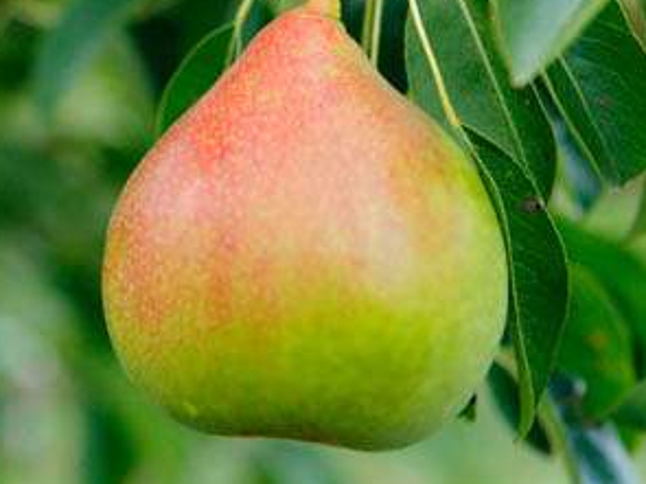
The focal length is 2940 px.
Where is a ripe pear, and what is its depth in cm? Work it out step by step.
Position in the image: (305, 252)
Edge pixels: (252, 42), (358, 445)
Apparent size = sqrt((358 - 252)^2 + (445 - 42)^2) = 417 px
Physical size ≈ 7.3 cm
Depth = focal length * physical size / apparent size = 2940 * 7.3 / 417 = 51.5 cm
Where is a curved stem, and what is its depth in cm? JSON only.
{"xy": [421, 25], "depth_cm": 56.4}
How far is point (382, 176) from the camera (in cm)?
51.7
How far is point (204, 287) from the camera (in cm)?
51.0
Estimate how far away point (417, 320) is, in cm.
51.3
